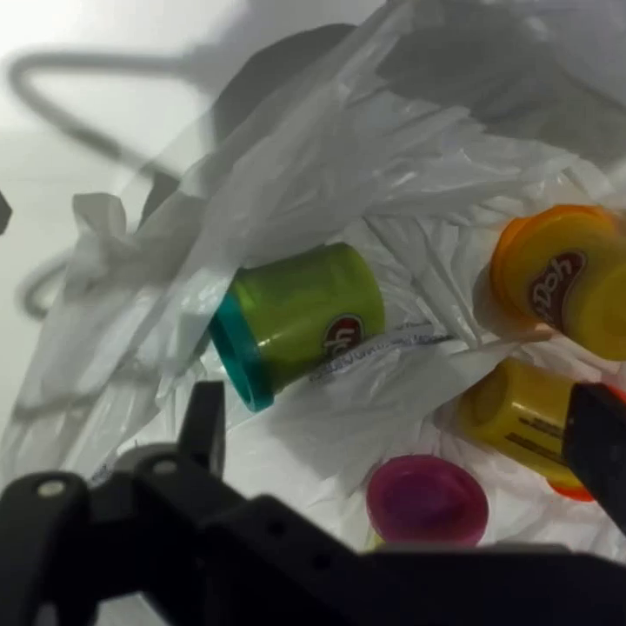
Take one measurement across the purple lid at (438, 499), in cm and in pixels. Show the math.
Real size ≈ 5.1 cm
Edge pixels: (367, 497), (487, 502)
Size in the image = √((487 - 367)² + (502 - 497)²) = 120 px
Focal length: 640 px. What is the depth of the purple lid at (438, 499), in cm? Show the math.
Depth = focal length × real size / size in the image = 640 × 5.1 / 120 = 27.2 cm
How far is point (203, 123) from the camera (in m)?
0.22
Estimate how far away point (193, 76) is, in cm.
21.6
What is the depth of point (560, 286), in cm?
22.4
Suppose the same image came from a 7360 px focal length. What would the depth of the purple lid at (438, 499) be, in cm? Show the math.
Depth = focal length × real size / size in the image = 7360 × 5.1 / 120 = 312.8 cm
